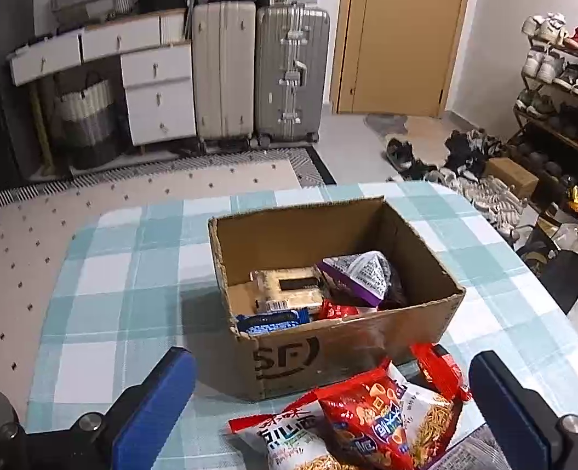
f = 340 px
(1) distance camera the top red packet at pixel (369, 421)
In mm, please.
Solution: Maybe 239 millimetres.
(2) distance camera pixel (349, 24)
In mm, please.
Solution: Maybe 2302 millimetres.
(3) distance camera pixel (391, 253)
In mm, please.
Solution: Maybe 447 millimetres.
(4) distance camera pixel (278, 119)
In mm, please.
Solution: Maybe 2110 millimetres.
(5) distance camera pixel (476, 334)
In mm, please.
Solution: Maybe 419 millimetres.
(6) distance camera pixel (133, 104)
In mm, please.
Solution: Maybe 1846 millimetres.
